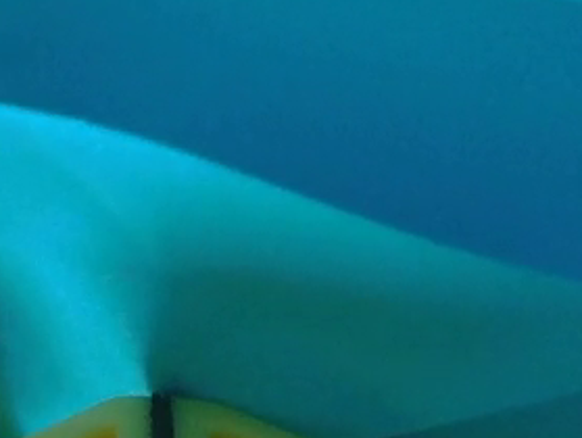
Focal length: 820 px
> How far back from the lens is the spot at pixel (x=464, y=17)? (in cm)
Approx. 7.1 cm
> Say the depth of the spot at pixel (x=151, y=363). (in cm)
Approx. 9.3 cm
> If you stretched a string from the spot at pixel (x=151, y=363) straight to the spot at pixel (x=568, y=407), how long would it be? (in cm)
Approx. 4.3 cm
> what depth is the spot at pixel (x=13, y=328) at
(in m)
Approx. 0.104 m
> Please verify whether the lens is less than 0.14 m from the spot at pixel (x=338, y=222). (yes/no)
Yes
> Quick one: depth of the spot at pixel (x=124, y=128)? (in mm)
Approx. 90 mm
